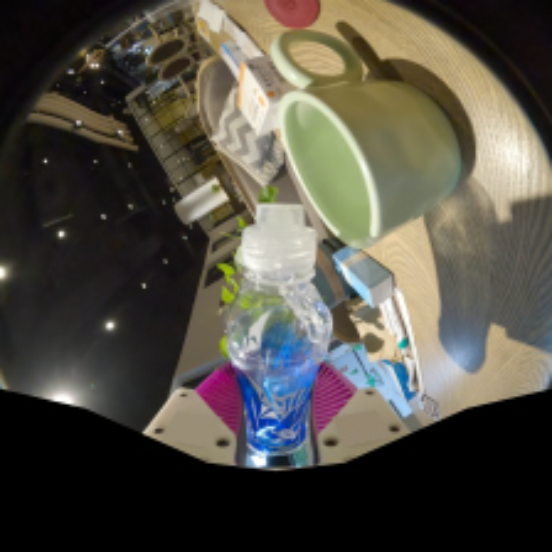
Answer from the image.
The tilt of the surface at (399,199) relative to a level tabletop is 88°.
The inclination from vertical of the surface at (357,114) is 2°.
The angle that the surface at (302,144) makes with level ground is 81°.
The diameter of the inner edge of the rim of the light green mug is 0.10 m.
